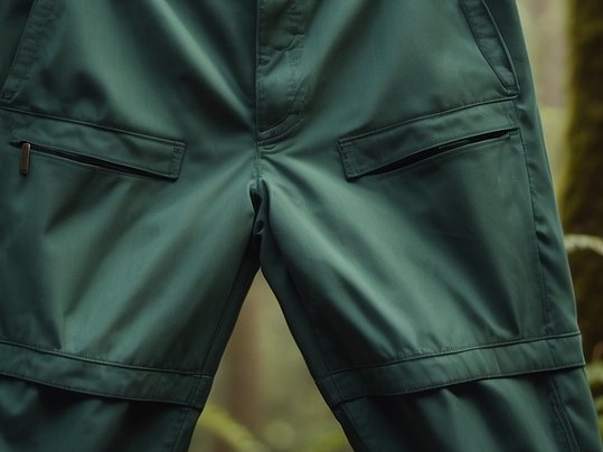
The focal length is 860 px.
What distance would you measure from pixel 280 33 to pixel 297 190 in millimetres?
359

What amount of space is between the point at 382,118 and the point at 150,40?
544mm

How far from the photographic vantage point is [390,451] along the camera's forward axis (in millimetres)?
1917

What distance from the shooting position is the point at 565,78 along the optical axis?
3817 mm

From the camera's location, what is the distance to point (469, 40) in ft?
6.44

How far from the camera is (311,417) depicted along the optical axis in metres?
14.7

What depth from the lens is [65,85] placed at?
1.78 meters

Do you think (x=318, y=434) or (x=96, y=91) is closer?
(x=96, y=91)

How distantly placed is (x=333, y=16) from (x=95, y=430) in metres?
1.03

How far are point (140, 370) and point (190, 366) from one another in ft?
0.39

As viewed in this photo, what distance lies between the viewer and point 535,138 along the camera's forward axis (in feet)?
6.50

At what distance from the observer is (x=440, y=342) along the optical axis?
6.17 ft

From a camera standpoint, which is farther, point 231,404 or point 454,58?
point 231,404

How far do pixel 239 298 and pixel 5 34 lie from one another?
2.55ft

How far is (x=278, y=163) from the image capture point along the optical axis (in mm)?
1885

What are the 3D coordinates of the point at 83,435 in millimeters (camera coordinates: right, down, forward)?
(-445, 425, 1746)

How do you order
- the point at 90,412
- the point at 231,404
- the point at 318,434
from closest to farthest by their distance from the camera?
the point at 90,412 → the point at 231,404 → the point at 318,434

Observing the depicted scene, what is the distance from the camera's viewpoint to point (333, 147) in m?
1.91

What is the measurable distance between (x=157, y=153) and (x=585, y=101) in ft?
7.52

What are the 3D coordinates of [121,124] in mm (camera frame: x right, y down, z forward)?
(-388, -218, 1811)

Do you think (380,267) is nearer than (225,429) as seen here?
Yes

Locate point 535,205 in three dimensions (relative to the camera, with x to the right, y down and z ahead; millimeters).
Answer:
(524, -49, 1968)

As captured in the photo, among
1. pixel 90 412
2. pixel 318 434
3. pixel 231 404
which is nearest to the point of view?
pixel 90 412
